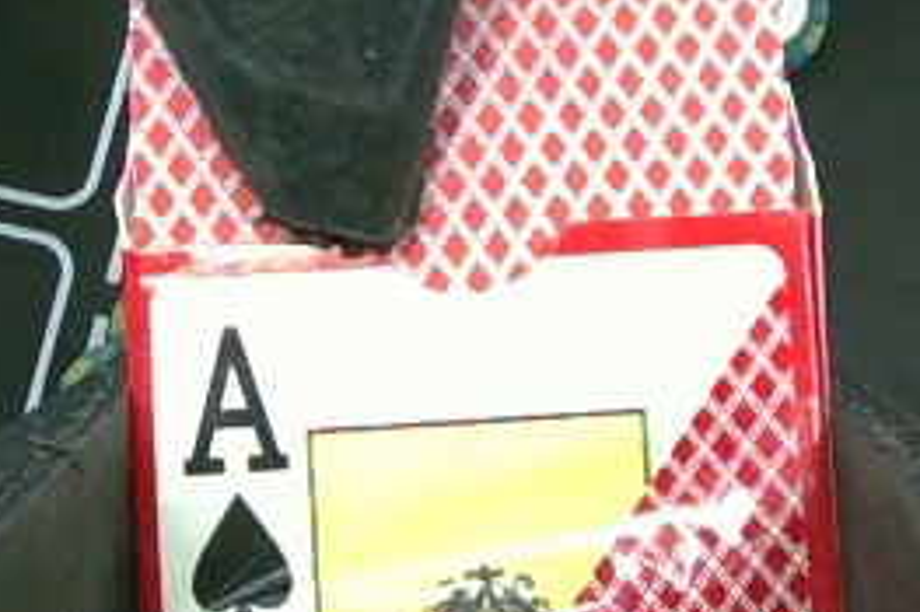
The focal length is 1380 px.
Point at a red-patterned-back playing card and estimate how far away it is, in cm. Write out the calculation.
Location: (487, 498)
Edge pixels: (136, 439), (824, 396)
Size in the image = sqrt((824 - 136)^2 + (439 - 396)^2) = 689 px
Actual size ≈ 6.2 cm
Depth = focal length * actual size / size in the image = 1380 * 6.2 / 689 = 12.4 cm
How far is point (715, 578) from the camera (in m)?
0.088
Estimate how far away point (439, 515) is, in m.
0.122
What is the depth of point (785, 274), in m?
0.128
